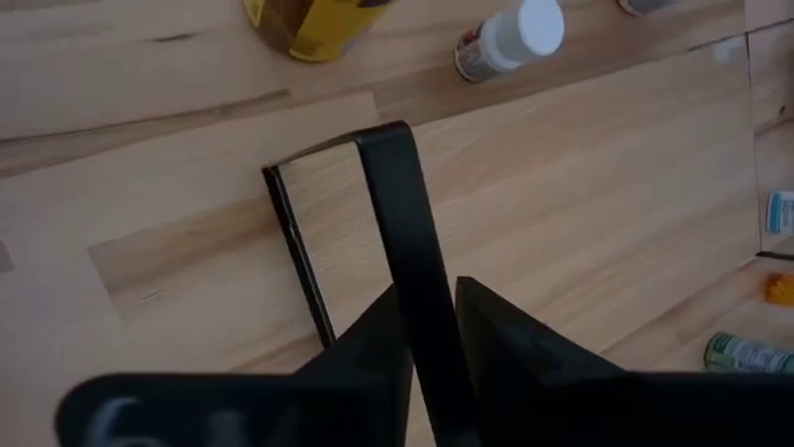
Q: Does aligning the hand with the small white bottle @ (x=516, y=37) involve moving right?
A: yes
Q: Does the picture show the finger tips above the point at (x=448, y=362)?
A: Yes.
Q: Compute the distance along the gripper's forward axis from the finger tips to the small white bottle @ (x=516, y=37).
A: Estimated 15.0 centimeters.
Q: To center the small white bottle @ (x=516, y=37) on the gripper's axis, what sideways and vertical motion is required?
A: Move the gripper 5.5 centimeters right and 7.9 centimeters up.
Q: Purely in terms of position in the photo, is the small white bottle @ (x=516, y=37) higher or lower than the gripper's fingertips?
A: The small white bottle @ (x=516, y=37) is higher in the photo.
